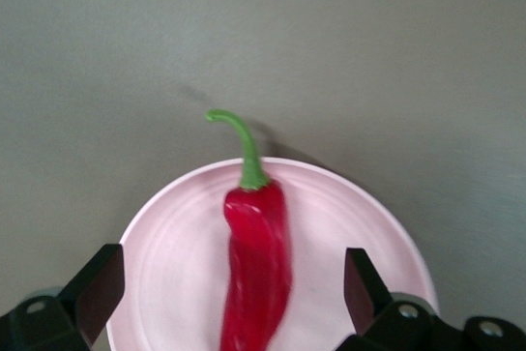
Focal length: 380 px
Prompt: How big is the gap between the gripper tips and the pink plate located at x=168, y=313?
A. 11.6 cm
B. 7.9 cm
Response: A.

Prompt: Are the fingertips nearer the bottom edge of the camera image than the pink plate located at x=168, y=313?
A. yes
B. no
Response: B.

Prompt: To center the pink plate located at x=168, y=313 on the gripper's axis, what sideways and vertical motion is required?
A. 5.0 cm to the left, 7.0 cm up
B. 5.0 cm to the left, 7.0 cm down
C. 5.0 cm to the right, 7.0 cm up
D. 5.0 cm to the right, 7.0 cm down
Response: B.

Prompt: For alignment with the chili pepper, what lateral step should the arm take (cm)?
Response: 0.8 cm to the right

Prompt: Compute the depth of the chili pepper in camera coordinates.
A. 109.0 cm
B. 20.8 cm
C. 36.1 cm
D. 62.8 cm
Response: B.

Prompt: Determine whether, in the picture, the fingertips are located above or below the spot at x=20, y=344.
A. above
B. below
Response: A.

